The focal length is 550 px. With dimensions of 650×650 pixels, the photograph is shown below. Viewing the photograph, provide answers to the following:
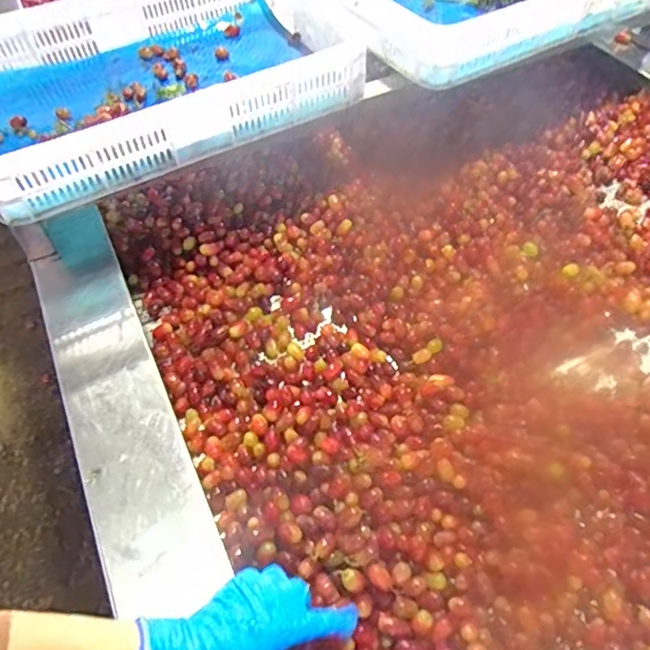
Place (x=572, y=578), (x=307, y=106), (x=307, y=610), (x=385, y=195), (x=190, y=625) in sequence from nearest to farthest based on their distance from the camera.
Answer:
1. (x=190, y=625)
2. (x=307, y=610)
3. (x=572, y=578)
4. (x=307, y=106)
5. (x=385, y=195)

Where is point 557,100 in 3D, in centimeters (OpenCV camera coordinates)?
(48.7, -47.2, 113.0)

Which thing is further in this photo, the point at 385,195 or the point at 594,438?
the point at 385,195

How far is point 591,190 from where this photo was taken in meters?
0.980

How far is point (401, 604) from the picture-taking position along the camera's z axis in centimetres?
59.1

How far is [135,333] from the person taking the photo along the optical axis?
787 millimetres

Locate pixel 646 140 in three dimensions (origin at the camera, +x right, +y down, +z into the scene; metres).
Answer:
(0.627, -0.361, 1.051)

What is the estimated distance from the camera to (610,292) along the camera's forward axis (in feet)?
2.721

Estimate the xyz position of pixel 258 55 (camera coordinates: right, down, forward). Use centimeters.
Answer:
(-12.9, -52.2, 104.8)

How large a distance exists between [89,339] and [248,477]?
0.309 m

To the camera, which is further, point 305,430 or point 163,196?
point 163,196

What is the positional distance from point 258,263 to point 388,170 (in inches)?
12.87

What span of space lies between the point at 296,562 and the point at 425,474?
0.176 m

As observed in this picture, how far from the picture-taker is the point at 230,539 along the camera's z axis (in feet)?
2.123

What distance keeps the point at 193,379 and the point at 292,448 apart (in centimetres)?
18.3

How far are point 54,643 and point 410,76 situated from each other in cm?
90.7

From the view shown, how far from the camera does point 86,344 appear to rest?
2.567ft

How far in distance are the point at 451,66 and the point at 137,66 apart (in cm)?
55.9

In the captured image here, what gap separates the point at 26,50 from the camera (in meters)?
0.943

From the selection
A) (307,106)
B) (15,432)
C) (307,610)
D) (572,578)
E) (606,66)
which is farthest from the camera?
(15,432)

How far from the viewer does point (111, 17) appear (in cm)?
96.0

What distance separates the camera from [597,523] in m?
0.641

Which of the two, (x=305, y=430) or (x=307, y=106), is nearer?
(x=305, y=430)
